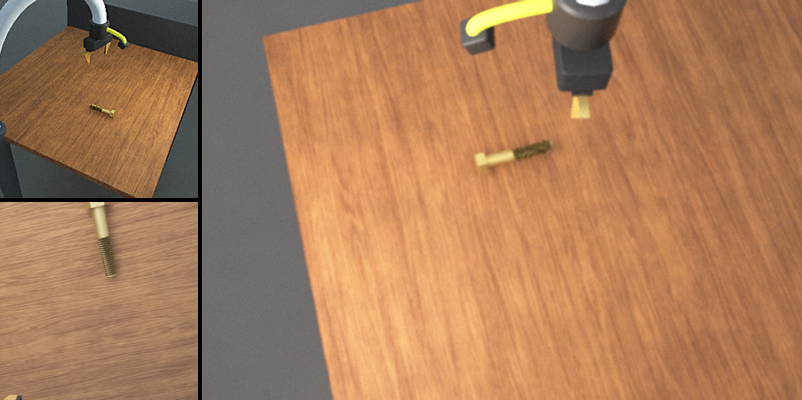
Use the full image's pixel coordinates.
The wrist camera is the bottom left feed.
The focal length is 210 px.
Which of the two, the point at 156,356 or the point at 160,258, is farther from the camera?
the point at 156,356

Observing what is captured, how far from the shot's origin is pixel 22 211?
31.2cm

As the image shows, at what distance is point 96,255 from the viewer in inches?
13.48

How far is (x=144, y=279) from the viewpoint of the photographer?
0.36m

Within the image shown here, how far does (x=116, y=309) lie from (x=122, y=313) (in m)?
0.01

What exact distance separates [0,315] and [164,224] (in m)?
0.31

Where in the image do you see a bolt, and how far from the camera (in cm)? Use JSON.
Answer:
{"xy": [102, 236], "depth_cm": 30.6}

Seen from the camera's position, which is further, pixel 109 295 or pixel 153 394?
pixel 153 394

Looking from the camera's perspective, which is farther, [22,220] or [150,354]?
[150,354]

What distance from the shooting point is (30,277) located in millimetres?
352

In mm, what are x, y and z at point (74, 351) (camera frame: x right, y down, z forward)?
(-47, 99, 416)

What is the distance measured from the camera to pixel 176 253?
0.35 m

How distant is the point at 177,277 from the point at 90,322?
17.0 centimetres

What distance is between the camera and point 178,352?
0.43 meters

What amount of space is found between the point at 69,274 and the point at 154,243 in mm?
145

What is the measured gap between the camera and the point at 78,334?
0.40m

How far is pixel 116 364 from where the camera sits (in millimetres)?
433

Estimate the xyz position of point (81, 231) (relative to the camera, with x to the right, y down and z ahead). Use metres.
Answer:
(-0.027, -0.105, 0.327)
